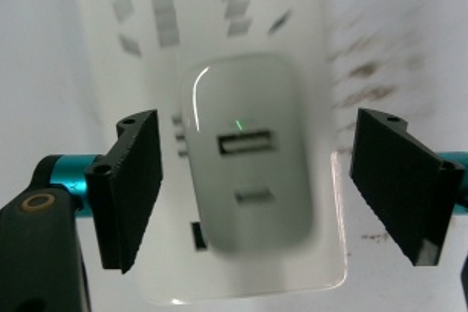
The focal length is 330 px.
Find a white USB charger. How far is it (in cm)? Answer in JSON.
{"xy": [248, 153], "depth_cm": 12.6}
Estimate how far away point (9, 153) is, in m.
0.16
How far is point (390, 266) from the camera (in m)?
0.16
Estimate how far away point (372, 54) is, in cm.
14.5
